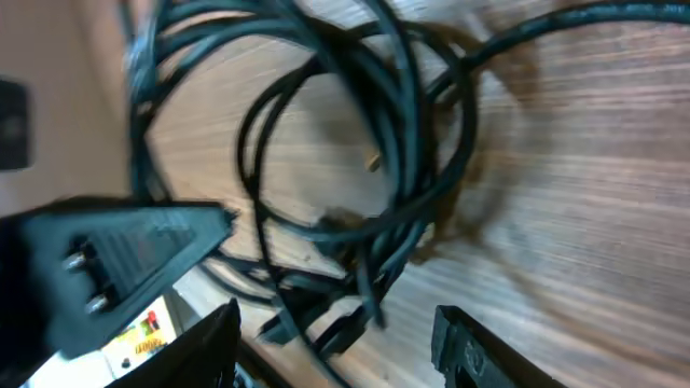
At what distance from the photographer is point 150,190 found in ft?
0.543

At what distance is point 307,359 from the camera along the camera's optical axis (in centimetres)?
32.6

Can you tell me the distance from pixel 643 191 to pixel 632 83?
0.032 m

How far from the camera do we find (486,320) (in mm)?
160

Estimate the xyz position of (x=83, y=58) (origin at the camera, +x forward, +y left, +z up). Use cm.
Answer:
(66.0, 49.2, 25.6)

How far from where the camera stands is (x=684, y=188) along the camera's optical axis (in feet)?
0.317

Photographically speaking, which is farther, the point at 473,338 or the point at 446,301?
the point at 446,301

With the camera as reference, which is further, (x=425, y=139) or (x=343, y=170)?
(x=343, y=170)

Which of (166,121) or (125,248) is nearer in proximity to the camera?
(125,248)

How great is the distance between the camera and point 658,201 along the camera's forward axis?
10.1 cm

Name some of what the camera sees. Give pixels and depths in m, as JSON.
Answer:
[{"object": "yellow-and-red sticker", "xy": [146, 330], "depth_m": 1.912}]

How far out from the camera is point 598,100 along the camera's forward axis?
105mm

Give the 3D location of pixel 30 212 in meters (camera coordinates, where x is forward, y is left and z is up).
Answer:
(0.143, 0.128, -0.008)

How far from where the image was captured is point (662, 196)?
0.100 meters

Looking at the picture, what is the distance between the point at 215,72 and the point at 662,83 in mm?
285

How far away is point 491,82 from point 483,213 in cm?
5.3

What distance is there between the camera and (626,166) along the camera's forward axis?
0.343 feet

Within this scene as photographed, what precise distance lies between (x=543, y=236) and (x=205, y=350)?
11.9cm
